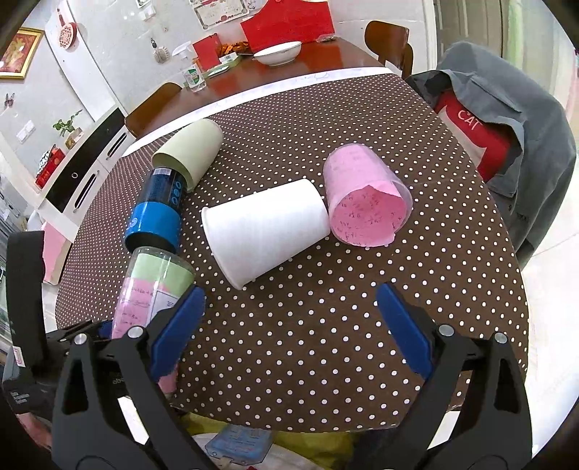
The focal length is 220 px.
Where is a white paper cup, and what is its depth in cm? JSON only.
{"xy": [254, 232], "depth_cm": 15.1}
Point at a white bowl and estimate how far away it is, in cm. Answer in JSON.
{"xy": [280, 54], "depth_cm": 54.4}
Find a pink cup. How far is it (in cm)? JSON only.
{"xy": [368, 201], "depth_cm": 15.3}
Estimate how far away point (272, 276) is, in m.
0.190
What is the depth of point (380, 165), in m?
0.153
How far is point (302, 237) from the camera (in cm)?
16.4
